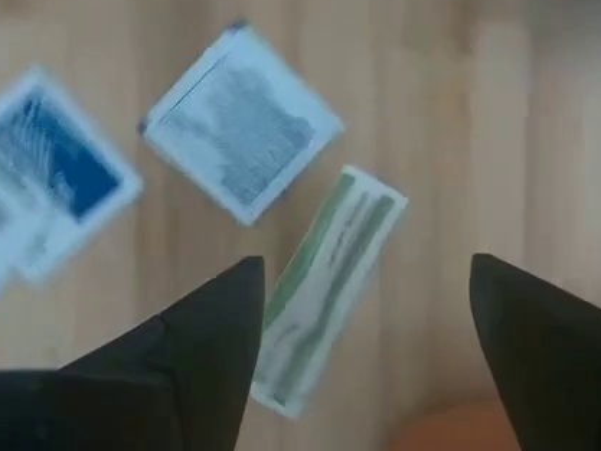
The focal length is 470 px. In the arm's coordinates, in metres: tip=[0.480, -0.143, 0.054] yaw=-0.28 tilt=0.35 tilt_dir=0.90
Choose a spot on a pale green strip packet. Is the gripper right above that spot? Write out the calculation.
Pale green strip packet: pixel (325, 290)
Where the gripper would land: (334, 239)
Gap right in the image ≈ -0.003 m
Gap up in the image ≈ -0.019 m
Image right, in the arm's axes = (cos(yaw), sin(yaw)) = (cos(-0.28), sin(-0.28)) = (0.961, -0.276)
Image up, in the arm's axes = (-sin(yaw), cos(yaw)) = (0.276, 0.961)
Move = gap right × image right + gap up × image up = -0.003 × (0.961, -0.276) + (-0.019) × (0.276, 0.961) = (-0.008, -0.017) m
Goal = tip + move = (0.480, -0.143) + (-0.008, -0.017) = (0.472, -0.160) m
Length of the move = √((-0.008)² + (-0.017)²) = 0.019 m
Lined up (within 0.02 m)? 0.019 < 0.02, so yes
